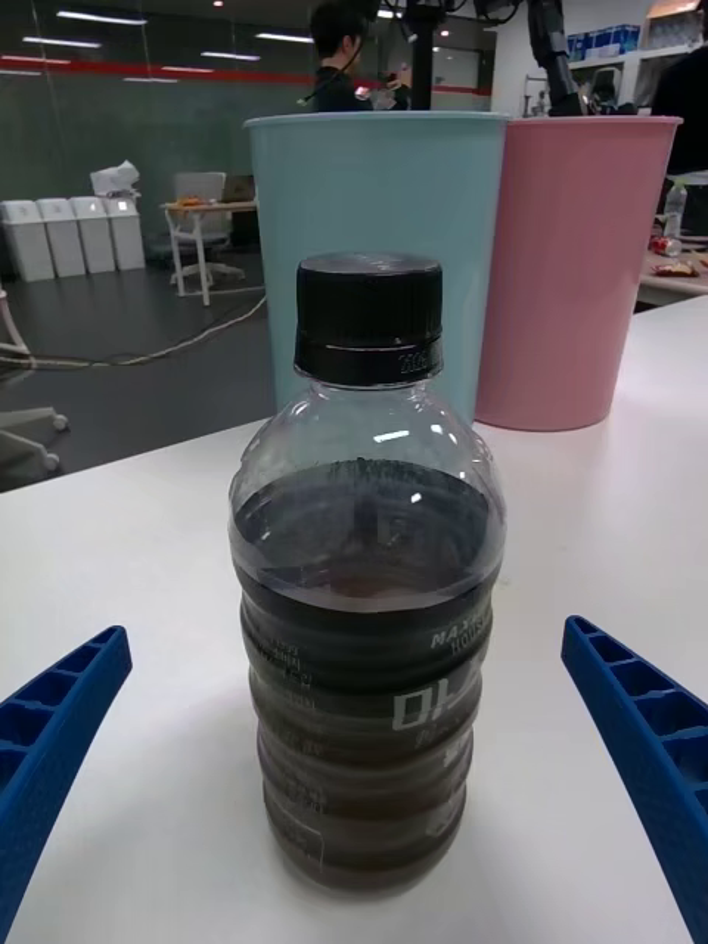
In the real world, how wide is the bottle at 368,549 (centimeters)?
Roughly 6 cm.
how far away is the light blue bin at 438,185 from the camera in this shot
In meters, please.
Roughly 0.31 m.
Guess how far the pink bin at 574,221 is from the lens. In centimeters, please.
Roughly 39 cm.
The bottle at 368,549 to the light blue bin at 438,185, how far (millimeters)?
Roughly 263 mm.
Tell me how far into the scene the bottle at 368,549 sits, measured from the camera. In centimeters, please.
Roughly 12 cm.
